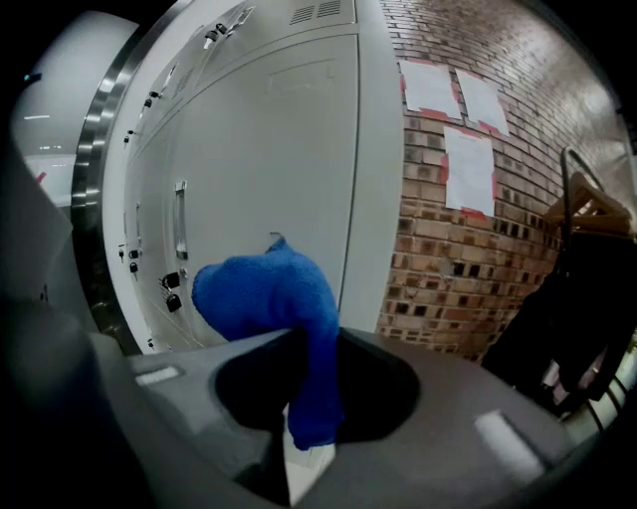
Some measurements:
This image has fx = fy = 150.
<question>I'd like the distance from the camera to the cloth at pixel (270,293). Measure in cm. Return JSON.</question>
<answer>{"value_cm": 9.6}</answer>
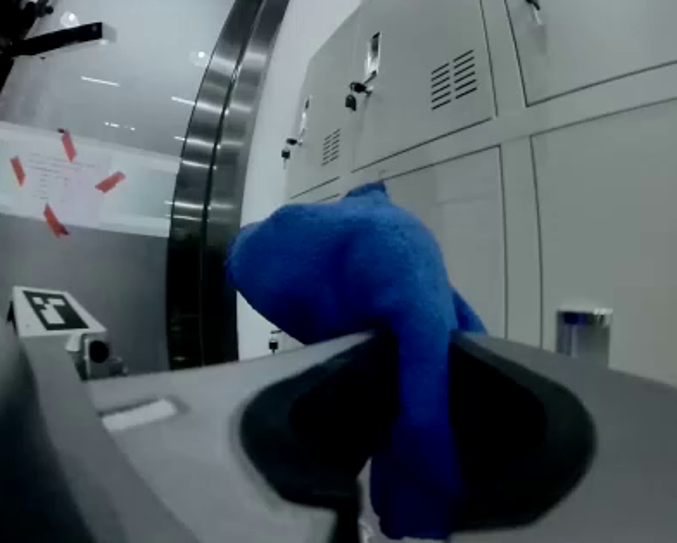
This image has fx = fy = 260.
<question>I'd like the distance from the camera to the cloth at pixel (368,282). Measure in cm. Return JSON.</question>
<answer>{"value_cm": 10.5}</answer>
